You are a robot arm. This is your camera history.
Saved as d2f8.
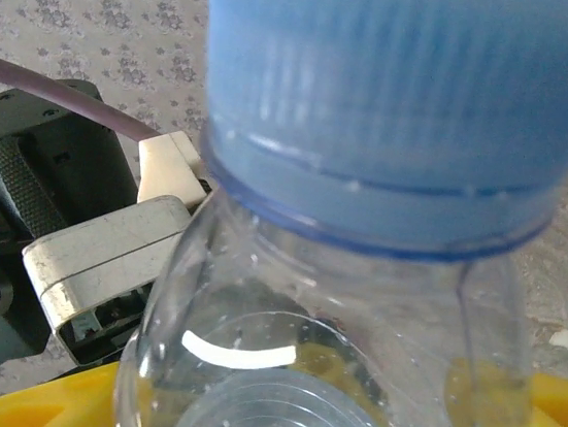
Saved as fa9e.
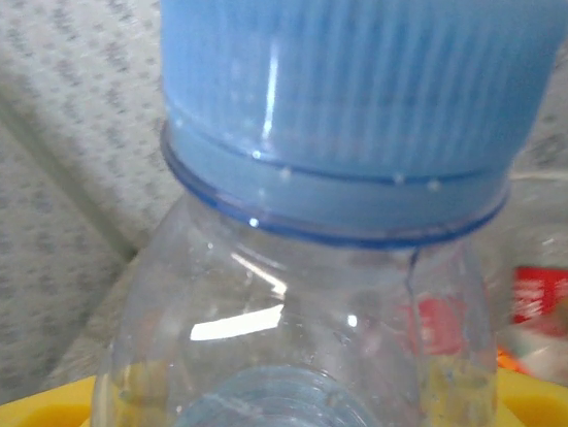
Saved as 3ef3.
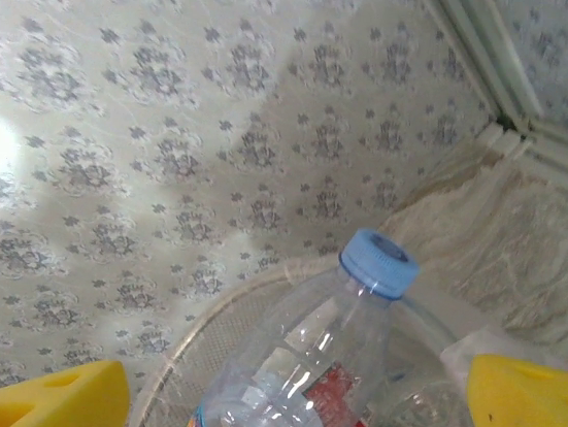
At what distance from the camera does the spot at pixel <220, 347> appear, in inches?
11.6
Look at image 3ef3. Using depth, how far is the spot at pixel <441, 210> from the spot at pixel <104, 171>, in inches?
15.8
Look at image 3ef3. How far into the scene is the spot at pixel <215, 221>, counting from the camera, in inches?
18.7
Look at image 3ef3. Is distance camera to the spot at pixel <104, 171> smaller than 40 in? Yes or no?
yes
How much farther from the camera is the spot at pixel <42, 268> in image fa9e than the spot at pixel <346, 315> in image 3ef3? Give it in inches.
26.0
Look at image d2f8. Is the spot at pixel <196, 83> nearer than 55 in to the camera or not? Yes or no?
yes
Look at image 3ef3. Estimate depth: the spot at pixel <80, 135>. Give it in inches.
14.8
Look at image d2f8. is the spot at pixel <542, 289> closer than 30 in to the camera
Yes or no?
yes
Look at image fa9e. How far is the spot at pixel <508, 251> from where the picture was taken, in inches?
14.1
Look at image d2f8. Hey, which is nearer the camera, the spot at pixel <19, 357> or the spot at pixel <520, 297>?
spot at pixel <19, 357>
